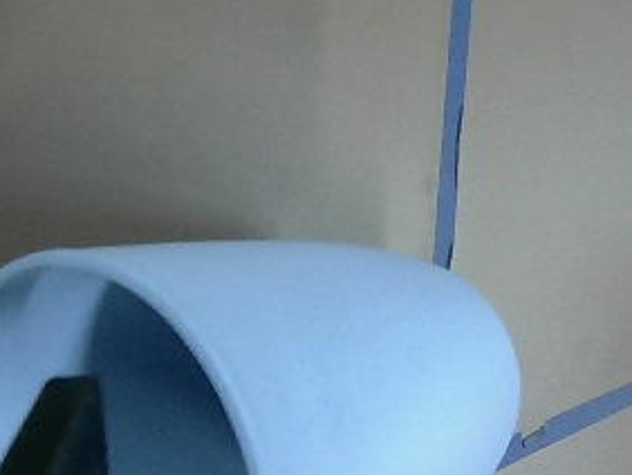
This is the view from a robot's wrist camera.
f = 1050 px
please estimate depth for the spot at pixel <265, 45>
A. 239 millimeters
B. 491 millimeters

A

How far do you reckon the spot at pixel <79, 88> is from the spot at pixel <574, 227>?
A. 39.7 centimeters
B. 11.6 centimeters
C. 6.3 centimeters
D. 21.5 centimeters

D

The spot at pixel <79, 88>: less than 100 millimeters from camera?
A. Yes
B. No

B

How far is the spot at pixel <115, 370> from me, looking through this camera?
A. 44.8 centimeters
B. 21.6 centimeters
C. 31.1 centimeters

B

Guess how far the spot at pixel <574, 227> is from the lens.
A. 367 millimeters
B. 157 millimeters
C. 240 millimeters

A

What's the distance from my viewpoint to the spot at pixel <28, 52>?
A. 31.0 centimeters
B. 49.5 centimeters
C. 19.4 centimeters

C

